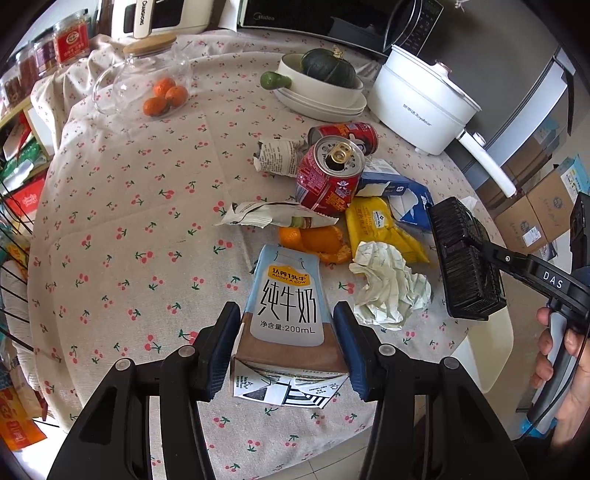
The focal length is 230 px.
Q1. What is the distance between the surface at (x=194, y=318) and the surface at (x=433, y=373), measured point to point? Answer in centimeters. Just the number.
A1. 17.1

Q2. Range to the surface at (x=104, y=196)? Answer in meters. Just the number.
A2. 0.190

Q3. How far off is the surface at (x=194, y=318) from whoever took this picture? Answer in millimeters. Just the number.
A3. 171

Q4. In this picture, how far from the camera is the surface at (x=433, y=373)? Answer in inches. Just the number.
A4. 2.4

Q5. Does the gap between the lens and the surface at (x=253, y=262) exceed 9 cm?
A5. yes

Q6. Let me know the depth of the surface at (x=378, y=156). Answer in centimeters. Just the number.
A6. 32.7

